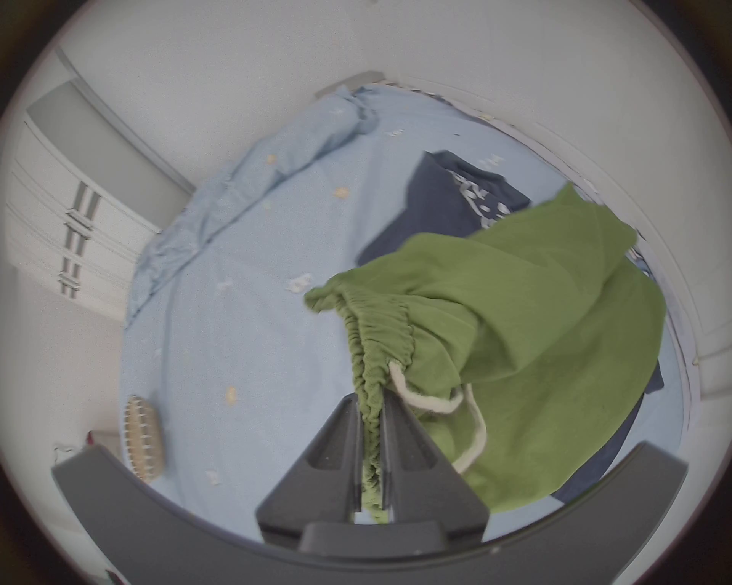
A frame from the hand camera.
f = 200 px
- From where this photo was taken, how far away is pixel column 405, row 166, in inches?
- 13.4 inches.
- Between pixel column 222, row 223 and pixel column 324, row 272, which is at greater depth?
- Pixel column 222, row 223.
- If you measured from the camera, would pixel column 230, row 148 or pixel column 273, row 438 be closer?
- Pixel column 273, row 438.
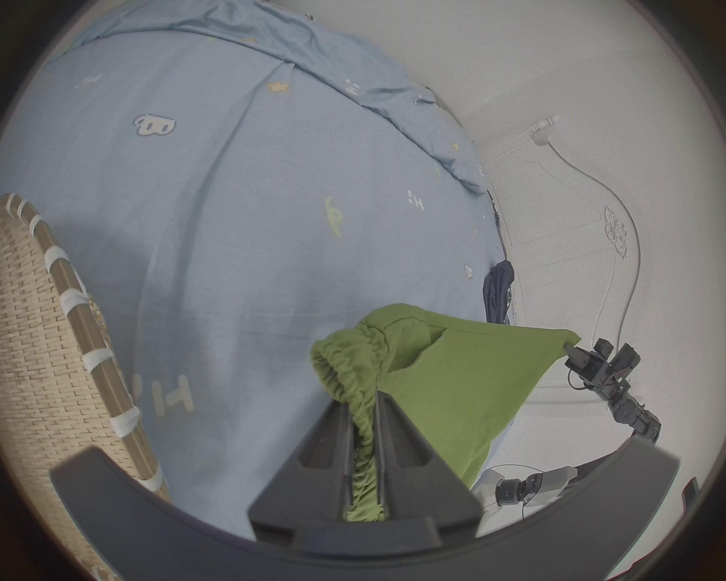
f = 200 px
- From where this photo was taken, how far away is pixel column 324, row 245, in inches?
- 8.0 inches.
- Between pixel column 229, row 149 and pixel column 475, row 187, which is at greater depth?
- Pixel column 475, row 187.
- If you measured from the camera, would pixel column 328, row 172 or pixel column 276, row 416 be closer?
- Pixel column 276, row 416.
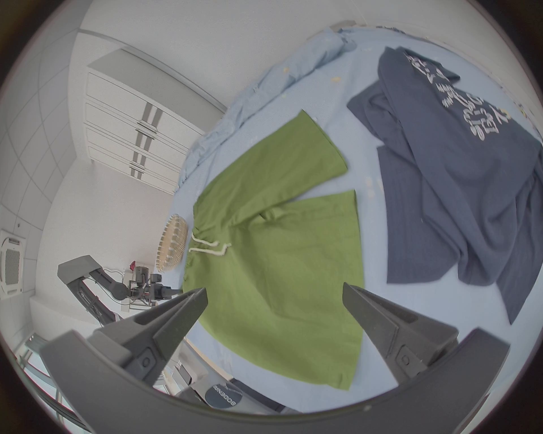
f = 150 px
- From where this photo was taken, how far away is pixel column 181, row 119, in inches?
- 42.2 inches.
- Between pixel column 387, row 264 and pixel column 269, row 310, which is at greater depth?
- Pixel column 269, row 310.
- If you measured from the camera, would pixel column 222, row 303 or pixel column 352, row 248 be closer?
- Pixel column 352, row 248.
